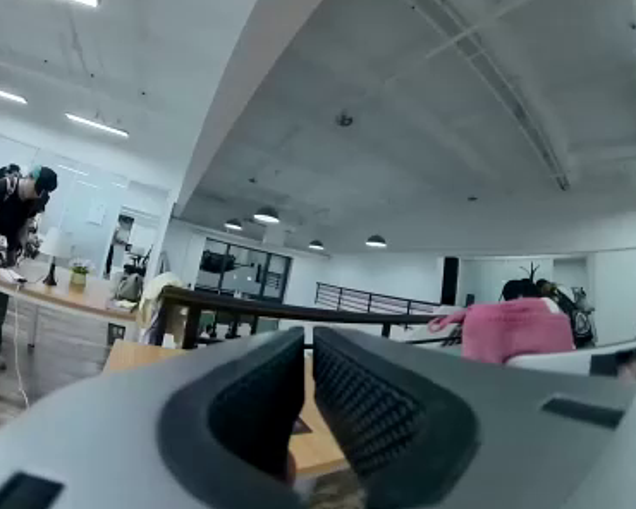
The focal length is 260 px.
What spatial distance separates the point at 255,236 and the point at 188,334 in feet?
17.504

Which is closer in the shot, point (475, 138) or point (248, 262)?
point (475, 138)

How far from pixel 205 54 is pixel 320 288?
19.154 feet

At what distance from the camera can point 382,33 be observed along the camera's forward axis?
1.897m

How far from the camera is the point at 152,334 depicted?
113.6 centimetres

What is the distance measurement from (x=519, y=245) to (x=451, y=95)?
3393 millimetres

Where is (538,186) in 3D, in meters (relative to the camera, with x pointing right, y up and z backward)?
(4.149, 1.063, -3.938)

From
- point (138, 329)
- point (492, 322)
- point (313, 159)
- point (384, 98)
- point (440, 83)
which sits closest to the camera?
point (492, 322)

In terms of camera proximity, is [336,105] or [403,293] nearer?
[336,105]

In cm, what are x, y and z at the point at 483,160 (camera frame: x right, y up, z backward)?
(278.5, 143.8, -371.9)

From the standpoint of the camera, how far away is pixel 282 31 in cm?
82.0

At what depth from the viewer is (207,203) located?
5.960 m

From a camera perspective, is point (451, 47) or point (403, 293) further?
point (403, 293)

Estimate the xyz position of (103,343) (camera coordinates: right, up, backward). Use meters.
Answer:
(-2.275, -1.075, -2.327)

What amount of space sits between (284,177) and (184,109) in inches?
101.17

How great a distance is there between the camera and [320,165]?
4852mm

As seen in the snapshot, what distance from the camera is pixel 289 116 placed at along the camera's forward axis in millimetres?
3447

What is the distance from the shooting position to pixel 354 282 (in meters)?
6.849

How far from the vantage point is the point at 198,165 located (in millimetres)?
2625

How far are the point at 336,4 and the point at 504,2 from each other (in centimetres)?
144.5

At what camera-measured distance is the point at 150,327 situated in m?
1.138

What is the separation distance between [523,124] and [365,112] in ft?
6.818

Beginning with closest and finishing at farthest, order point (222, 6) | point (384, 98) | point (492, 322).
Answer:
point (492, 322), point (222, 6), point (384, 98)
